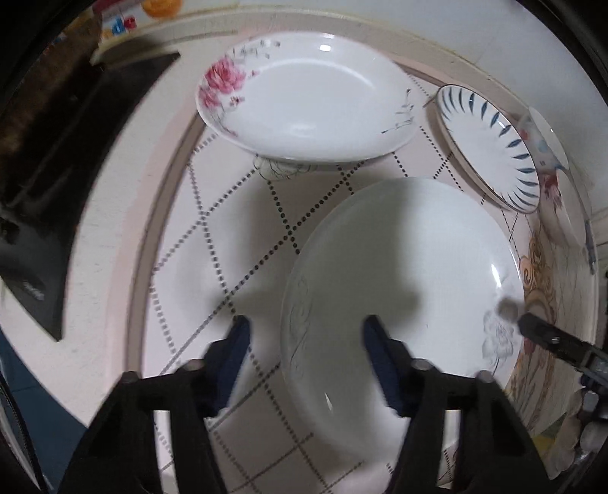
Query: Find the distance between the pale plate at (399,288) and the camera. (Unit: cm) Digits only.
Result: 15.6
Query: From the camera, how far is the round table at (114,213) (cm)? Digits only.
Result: 15.2
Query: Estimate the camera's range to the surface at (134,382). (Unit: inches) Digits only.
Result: 2.3
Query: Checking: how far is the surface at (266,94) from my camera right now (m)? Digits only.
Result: 0.187
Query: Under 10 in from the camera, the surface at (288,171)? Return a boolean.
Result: true
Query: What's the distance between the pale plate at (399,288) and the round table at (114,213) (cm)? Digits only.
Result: 24.2
